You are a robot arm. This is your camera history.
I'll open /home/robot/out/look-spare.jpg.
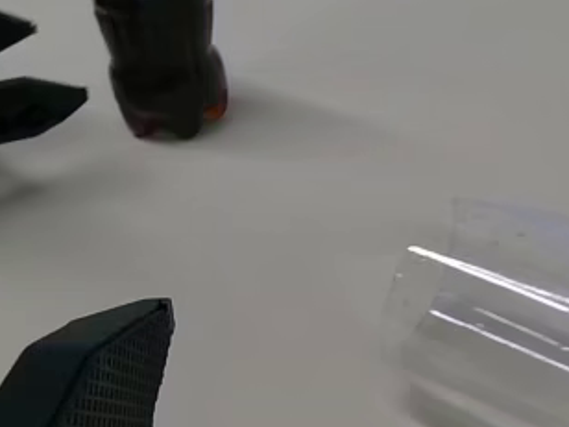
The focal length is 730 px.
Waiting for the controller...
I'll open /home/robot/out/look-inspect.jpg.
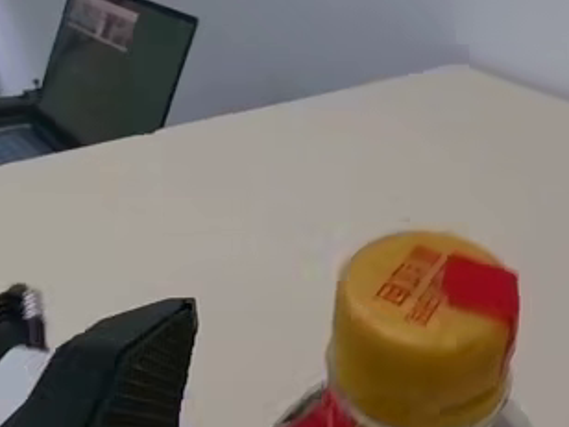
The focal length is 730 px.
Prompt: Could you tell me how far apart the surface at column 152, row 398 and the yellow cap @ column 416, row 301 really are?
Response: 42 mm

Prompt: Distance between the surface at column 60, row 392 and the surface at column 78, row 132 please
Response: 910 mm

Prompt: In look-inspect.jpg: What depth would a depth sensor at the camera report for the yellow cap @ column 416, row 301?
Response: 106 mm

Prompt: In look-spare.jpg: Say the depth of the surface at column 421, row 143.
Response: 371 mm

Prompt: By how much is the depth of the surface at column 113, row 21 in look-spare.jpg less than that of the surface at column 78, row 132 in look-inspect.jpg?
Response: 584 mm

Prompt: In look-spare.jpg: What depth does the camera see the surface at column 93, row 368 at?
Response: 75 mm

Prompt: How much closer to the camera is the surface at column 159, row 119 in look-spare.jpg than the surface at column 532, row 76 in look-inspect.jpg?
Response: 359 mm

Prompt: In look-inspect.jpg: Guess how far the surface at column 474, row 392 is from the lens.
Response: 103 mm

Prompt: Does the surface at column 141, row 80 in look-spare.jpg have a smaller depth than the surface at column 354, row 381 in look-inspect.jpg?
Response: no

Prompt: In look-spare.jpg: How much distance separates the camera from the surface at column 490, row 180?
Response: 335 mm

